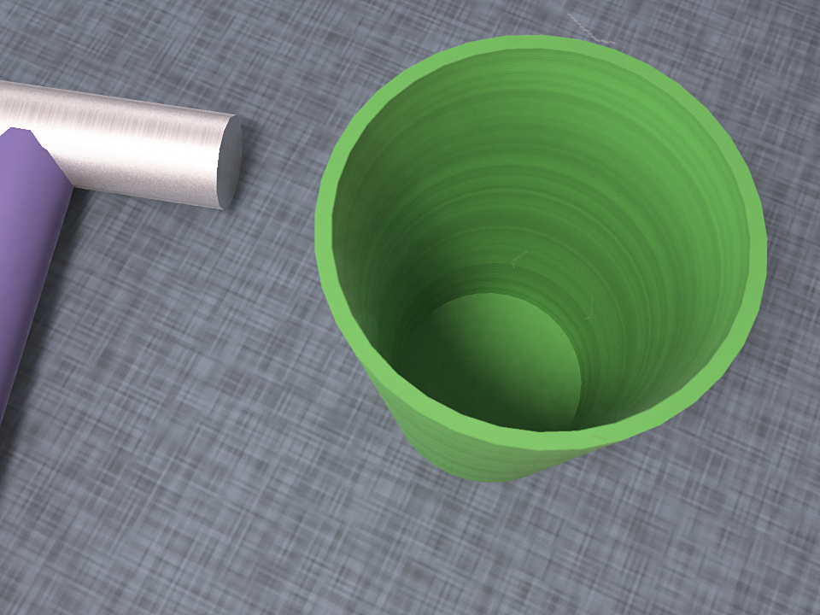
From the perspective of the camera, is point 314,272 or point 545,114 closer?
point 545,114

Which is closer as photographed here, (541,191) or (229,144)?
(541,191)

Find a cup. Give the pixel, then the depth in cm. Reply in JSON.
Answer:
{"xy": [537, 251], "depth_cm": 24.6}

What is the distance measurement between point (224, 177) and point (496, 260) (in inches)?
3.15

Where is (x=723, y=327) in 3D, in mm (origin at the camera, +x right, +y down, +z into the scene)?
(54, 3, 168)

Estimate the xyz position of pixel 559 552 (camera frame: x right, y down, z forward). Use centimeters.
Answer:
(3.9, 6.4, 25.2)

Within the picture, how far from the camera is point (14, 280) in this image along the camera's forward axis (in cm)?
25.3

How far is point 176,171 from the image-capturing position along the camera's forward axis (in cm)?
26.2

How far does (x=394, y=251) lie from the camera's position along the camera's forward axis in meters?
0.221

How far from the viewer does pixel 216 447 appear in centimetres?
26.0

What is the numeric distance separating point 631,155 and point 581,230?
0.034 meters

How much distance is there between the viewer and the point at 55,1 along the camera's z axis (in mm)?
307

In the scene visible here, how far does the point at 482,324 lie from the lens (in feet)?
0.880

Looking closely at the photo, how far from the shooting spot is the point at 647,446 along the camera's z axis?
261mm

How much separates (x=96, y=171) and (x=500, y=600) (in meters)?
0.158

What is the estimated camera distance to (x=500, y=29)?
0.305 metres

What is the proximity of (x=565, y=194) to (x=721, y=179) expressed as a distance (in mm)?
49

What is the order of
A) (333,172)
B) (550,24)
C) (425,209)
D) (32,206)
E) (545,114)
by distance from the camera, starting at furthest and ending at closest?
(550,24), (32,206), (425,209), (545,114), (333,172)
